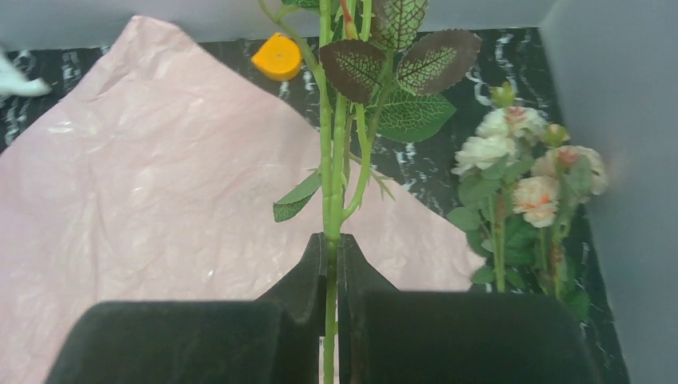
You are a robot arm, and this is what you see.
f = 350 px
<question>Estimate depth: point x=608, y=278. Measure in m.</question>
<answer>0.42</answer>
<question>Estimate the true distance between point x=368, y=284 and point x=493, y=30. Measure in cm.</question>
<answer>54</answer>
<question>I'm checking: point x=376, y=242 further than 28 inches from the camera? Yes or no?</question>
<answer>No.</answer>
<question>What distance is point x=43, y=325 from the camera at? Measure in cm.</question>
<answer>38</answer>
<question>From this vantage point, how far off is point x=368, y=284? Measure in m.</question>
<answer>0.09</answer>
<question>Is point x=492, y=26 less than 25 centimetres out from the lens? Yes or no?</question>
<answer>No.</answer>
